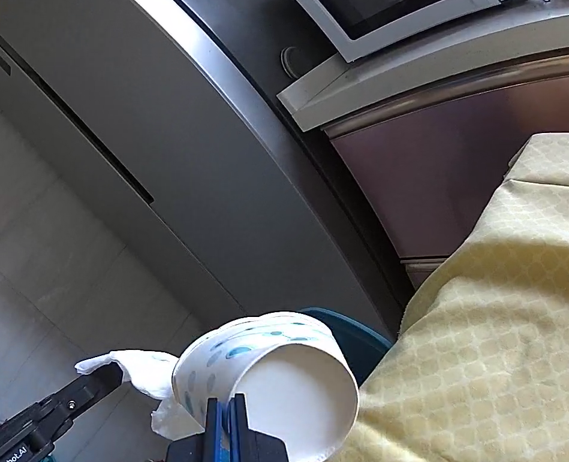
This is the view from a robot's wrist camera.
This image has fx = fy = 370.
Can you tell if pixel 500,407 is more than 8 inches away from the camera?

no

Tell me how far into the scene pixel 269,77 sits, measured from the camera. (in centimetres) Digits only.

65.5

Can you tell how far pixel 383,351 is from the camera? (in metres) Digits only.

0.276

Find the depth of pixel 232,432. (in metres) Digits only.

0.093

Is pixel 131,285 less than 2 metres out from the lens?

yes

